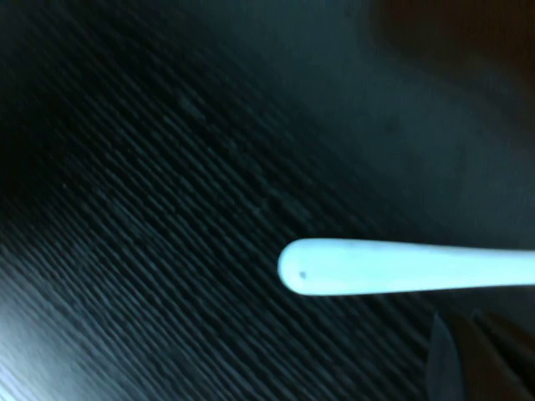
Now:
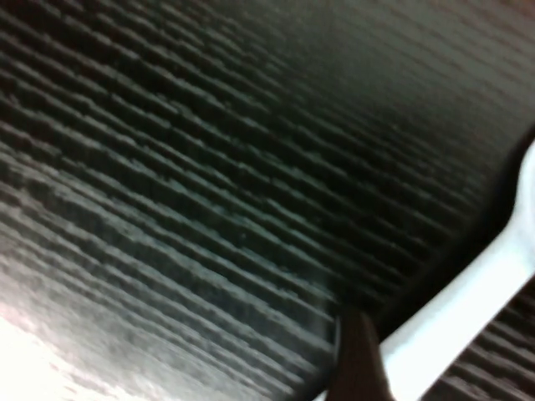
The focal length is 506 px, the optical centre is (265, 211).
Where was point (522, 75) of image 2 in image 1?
out of view
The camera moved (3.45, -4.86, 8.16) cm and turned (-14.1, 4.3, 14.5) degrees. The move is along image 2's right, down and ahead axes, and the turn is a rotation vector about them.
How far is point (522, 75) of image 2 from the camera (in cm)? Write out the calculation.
Match in image 1: out of view, so can't triangulate
Depth by eye ≈ 12.5 cm
